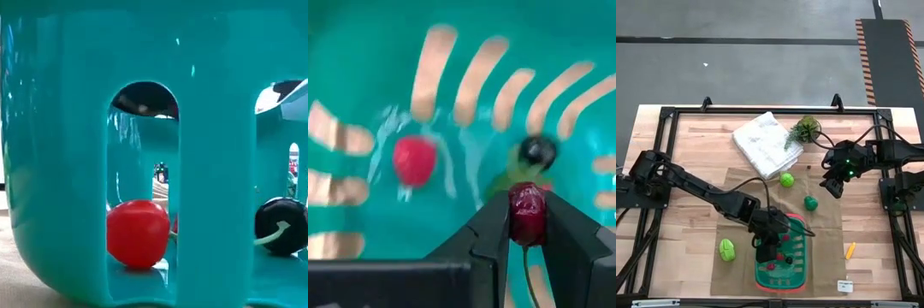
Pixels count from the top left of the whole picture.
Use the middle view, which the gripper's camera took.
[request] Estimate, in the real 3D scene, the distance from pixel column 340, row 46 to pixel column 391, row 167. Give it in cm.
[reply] Straight line: 7.6 cm.
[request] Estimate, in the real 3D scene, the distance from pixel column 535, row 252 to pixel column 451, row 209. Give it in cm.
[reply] Straight line: 6.4 cm.
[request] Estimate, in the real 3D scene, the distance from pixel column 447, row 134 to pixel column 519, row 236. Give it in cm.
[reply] Straight line: 9.7 cm.
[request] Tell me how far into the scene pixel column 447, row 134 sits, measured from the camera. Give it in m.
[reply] Somewhere near 0.174 m.
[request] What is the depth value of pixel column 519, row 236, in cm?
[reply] 9.0 cm.
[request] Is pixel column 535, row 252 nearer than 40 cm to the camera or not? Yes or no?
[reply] Yes
